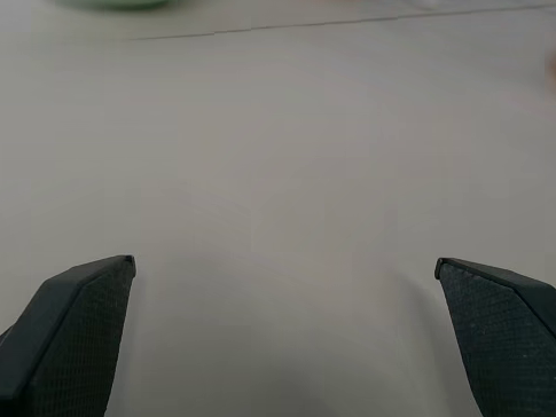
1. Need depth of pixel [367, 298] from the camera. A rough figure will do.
Roughly 5 in.
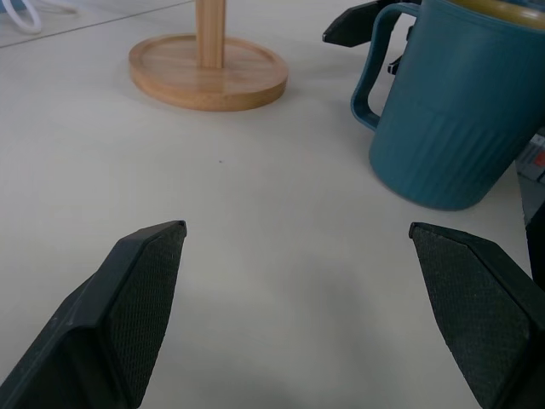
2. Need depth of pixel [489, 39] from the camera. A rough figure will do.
Roughly 5 in.
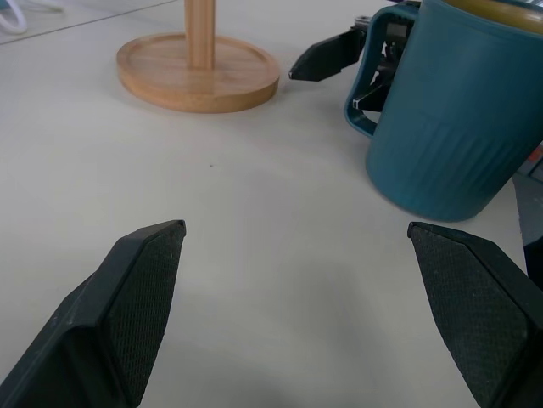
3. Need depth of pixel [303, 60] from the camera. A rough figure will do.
Roughly 10 in.
